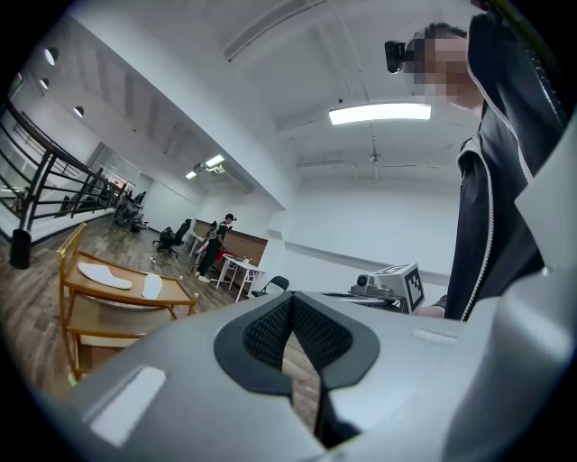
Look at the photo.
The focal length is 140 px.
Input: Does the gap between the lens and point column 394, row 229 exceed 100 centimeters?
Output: Yes.
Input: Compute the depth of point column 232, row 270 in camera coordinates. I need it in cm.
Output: 323 centimeters from the camera.
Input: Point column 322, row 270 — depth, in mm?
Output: The depth is 2301 millimeters.
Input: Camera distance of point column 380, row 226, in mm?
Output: About 2022 millimeters.
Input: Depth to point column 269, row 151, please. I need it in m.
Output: 2.26 meters from the camera.
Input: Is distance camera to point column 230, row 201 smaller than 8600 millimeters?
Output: Yes.
